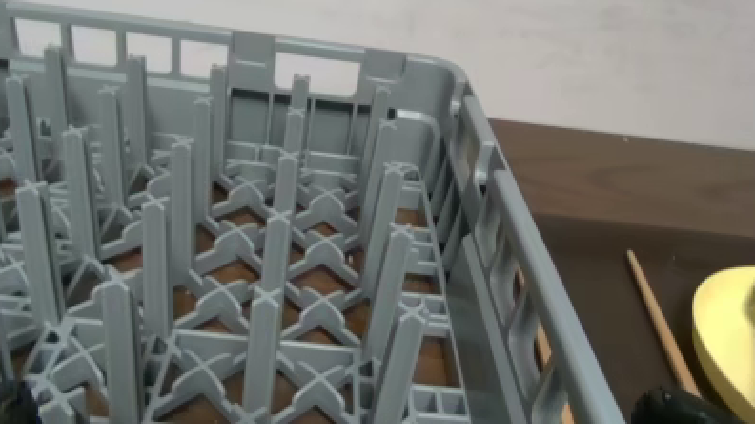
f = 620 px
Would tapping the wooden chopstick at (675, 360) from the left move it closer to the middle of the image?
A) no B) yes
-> A)
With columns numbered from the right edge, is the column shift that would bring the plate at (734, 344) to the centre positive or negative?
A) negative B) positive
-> B)
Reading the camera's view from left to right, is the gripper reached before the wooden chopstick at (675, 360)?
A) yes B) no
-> A)
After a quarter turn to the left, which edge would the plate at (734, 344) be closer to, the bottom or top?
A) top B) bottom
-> A)
